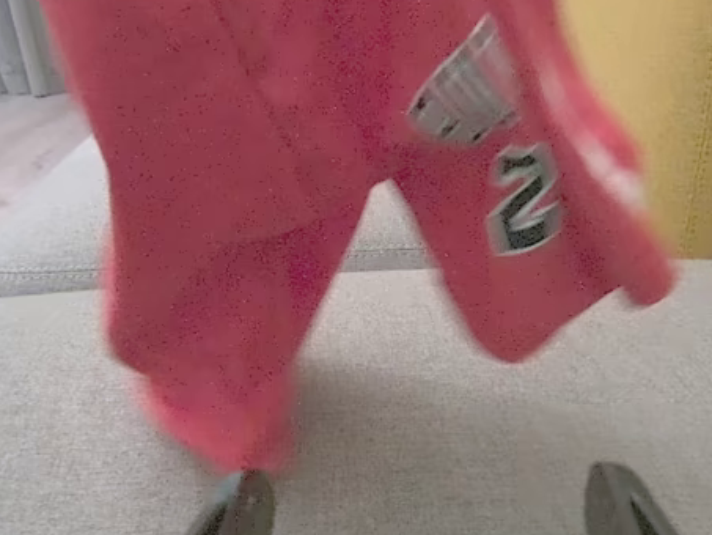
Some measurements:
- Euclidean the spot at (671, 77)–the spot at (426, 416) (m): 0.443
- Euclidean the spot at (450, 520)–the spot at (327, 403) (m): 0.087
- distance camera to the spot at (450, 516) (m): 0.251
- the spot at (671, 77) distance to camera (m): 0.631
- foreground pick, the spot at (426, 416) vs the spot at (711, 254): spot at (426, 416)
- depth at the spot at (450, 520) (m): 0.249
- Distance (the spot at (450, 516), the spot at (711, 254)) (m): 0.471
